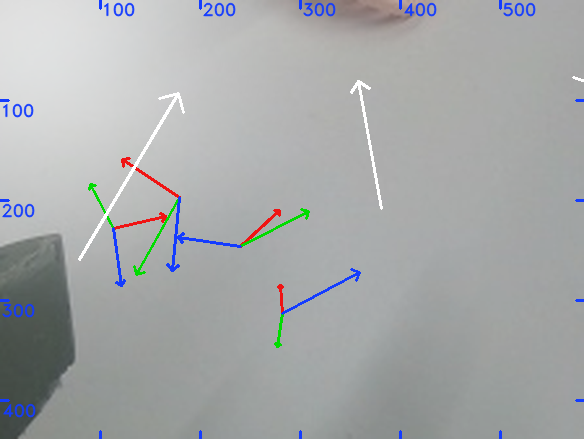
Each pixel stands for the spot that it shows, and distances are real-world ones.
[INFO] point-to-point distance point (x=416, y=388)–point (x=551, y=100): 14.8 cm.
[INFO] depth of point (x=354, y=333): 15.7 cm.
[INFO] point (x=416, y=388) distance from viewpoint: 15.0 cm.
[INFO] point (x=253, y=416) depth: 13.9 cm.
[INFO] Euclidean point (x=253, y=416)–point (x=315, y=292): 4.0 cm.
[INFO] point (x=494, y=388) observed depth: 15.3 cm.
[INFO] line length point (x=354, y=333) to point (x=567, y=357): 6.3 cm.
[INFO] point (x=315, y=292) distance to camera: 16.3 cm.
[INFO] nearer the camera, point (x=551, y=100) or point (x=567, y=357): Point (x=567, y=357).
